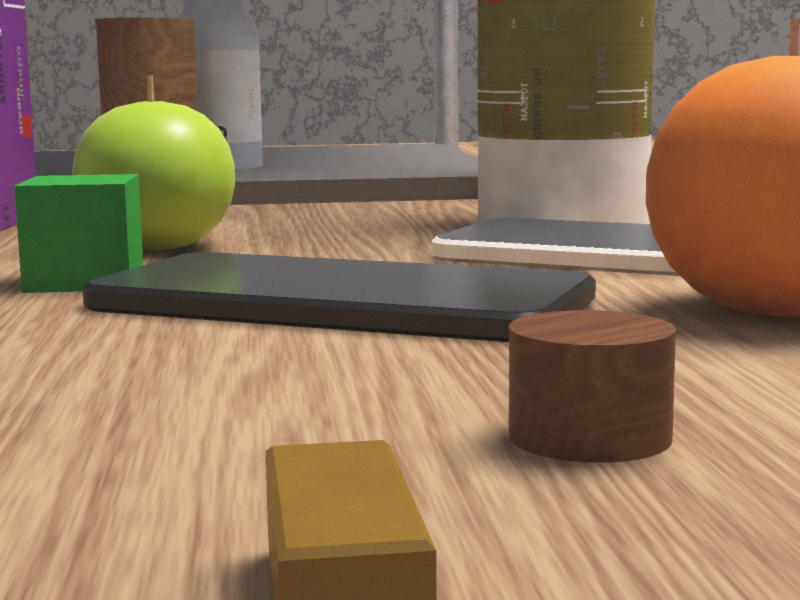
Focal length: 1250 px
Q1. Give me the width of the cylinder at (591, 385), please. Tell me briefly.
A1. Best guess: 31 mm.

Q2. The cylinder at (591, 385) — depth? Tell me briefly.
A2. Close to 230 mm.

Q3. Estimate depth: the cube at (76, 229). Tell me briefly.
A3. It's about 407 mm away.

